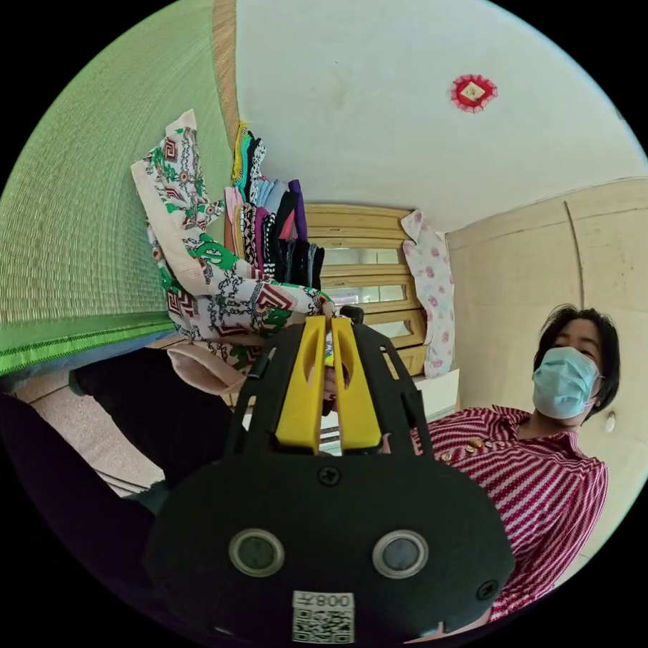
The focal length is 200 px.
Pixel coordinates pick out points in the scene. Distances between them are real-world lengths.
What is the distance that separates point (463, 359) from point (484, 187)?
2.36 metres

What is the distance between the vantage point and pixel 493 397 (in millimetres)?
1995

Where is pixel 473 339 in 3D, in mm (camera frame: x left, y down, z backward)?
(-2124, 219, -2368)

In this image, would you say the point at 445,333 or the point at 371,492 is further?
the point at 445,333

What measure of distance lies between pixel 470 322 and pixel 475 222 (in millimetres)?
1392

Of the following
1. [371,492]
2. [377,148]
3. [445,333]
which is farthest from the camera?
[445,333]

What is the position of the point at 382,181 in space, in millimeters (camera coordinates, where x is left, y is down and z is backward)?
(-474, -1182, -1375)

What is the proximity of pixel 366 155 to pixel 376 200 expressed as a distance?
2.229ft

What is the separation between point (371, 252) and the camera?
5.909ft

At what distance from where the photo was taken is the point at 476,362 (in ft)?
7.62

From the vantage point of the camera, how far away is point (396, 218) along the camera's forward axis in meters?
1.80

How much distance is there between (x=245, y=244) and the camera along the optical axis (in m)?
0.77

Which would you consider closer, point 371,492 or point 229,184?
point 371,492

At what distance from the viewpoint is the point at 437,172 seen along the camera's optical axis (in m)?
1.17

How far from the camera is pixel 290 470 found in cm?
4.8

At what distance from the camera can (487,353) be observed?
211.7 centimetres

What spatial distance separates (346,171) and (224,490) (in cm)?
171.2

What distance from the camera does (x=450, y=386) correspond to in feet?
6.70

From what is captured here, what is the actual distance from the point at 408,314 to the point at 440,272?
24.97 inches

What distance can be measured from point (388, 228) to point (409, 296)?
70.7 cm

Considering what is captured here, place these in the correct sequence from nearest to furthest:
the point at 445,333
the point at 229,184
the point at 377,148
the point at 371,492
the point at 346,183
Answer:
the point at 371,492 < the point at 229,184 < the point at 377,148 < the point at 346,183 < the point at 445,333

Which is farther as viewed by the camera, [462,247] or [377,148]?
[462,247]

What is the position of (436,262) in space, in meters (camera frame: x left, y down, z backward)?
(-1.213, -0.667, -1.906)
